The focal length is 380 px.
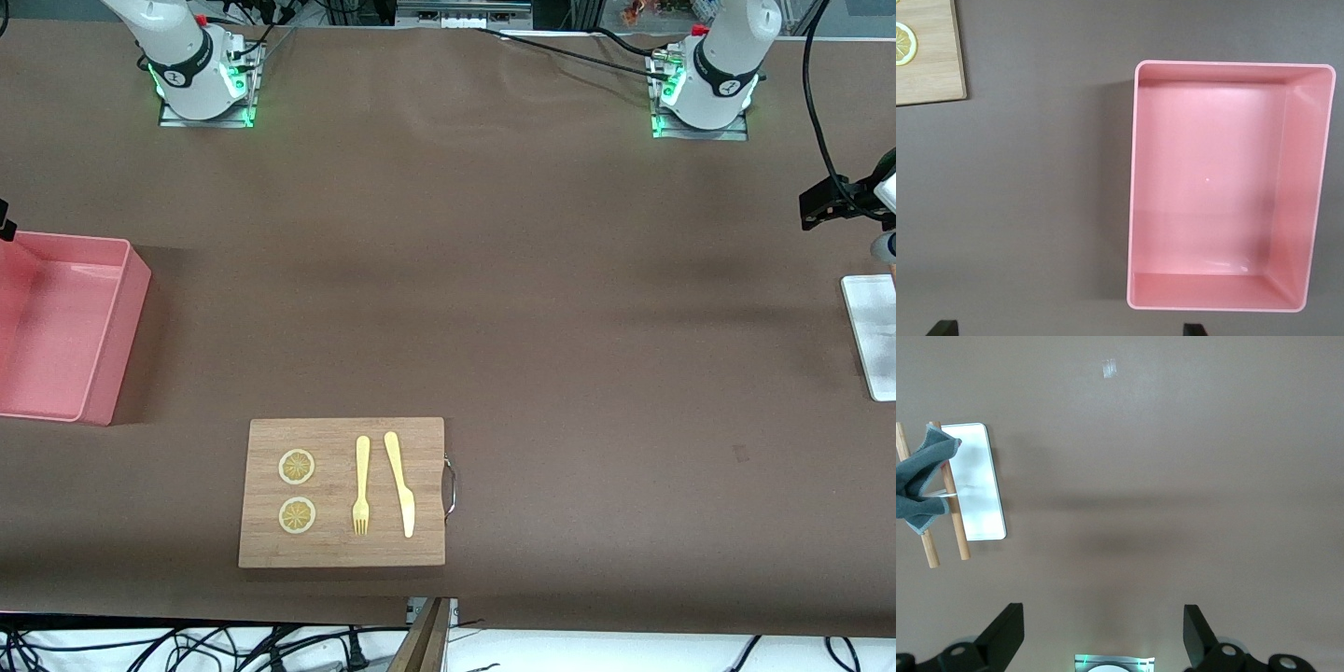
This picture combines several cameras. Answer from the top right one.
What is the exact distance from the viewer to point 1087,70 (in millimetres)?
559

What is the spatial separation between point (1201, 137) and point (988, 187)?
1.082 ft

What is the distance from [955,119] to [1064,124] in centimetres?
16.3

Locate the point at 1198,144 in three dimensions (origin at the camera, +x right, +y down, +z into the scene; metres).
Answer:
(0.116, -0.034, 0.577)

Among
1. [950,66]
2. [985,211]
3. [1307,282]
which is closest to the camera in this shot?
[1307,282]

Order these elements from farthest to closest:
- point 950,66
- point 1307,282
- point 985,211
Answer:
point 985,211
point 950,66
point 1307,282

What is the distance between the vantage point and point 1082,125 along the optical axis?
1.865ft

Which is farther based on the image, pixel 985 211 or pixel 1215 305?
pixel 985 211

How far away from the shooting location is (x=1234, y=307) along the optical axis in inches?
20.02

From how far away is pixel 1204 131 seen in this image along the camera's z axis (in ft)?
1.89

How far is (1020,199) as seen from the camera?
0.58 m

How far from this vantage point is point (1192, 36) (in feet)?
1.83

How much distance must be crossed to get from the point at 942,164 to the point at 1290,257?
0.53 m

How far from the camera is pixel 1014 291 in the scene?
59.5 cm

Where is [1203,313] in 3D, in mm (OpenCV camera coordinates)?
(135, 235, 610)

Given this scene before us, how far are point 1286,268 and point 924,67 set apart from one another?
59.6 cm

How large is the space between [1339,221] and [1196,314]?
26.4 centimetres

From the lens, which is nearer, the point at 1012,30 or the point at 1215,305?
the point at 1215,305

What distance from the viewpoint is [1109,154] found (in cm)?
57.5

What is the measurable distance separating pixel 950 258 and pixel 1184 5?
1.698ft

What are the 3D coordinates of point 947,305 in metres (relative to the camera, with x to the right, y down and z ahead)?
(-0.282, 0.225, 0.593)

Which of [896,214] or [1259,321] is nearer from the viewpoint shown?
[896,214]

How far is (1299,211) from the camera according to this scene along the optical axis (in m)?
0.53
